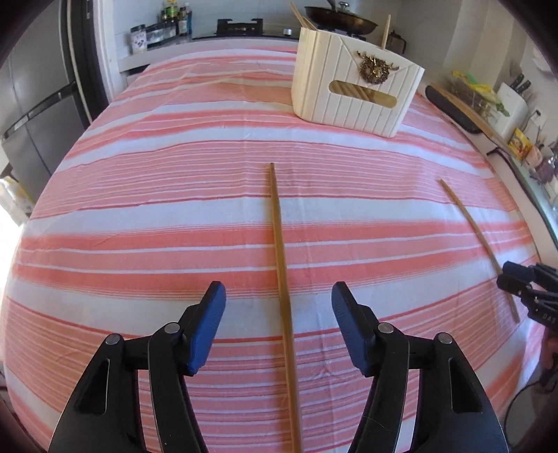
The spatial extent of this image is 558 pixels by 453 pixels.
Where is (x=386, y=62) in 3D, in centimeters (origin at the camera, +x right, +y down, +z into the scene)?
(12.8, -19.7, 17.0)

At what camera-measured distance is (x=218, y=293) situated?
105 millimetres

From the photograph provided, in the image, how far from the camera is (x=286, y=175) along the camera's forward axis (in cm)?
19.1

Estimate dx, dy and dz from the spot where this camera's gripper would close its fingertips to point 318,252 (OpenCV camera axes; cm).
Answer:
(3.0, -1.9, 2.1)

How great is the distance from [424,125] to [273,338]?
1.551 feet

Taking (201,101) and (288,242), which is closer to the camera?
(288,242)

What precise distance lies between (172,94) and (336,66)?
0.266 m

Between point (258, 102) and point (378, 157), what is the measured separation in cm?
18.4

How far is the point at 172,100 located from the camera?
267 mm

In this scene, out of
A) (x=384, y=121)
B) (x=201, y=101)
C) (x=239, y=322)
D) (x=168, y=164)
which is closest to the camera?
(x=239, y=322)

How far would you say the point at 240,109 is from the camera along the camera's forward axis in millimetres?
255

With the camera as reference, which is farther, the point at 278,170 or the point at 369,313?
the point at 278,170

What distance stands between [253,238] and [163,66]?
0.617 meters

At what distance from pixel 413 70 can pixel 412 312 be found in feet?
0.885

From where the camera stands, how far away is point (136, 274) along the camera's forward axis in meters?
0.125

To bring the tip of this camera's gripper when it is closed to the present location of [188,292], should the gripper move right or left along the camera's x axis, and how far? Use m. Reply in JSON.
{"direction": "left", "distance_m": 0.056}

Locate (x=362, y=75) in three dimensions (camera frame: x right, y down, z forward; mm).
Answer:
(100, -182, 191)

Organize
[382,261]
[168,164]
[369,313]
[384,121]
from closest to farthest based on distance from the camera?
[369,313] → [382,261] → [168,164] → [384,121]

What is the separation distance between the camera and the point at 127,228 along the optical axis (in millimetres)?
143

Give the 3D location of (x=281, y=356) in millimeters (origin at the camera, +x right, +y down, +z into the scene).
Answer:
(3, 73, 110)

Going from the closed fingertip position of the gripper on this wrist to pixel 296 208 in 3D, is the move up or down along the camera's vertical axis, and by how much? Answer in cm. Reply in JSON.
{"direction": "up", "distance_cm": 5.2}

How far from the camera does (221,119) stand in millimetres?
236

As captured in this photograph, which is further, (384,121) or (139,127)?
(384,121)

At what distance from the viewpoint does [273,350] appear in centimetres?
11.1

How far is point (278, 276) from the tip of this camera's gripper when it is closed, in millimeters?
9

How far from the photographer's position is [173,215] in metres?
0.155
